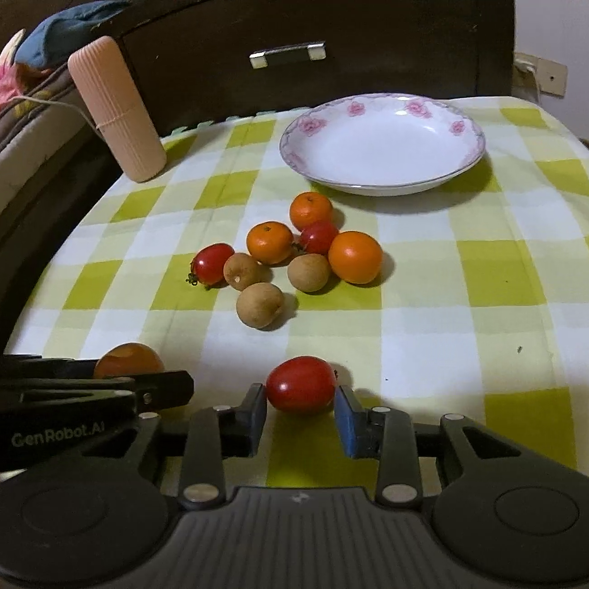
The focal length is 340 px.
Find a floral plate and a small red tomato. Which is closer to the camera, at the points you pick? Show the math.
Floral plate: pixel (363, 144), depth ≈ 29.8 cm
Small red tomato: pixel (300, 385), depth ≈ 13.6 cm
Depths: 13.6 < 29.8
Closer to the camera: small red tomato
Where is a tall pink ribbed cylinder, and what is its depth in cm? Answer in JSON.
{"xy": [98, 70], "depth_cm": 22.9}
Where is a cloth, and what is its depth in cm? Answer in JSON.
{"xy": [512, 309], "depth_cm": 18.2}
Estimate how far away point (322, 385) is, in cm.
13.8
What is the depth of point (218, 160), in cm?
34.6
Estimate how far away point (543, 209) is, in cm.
21.3
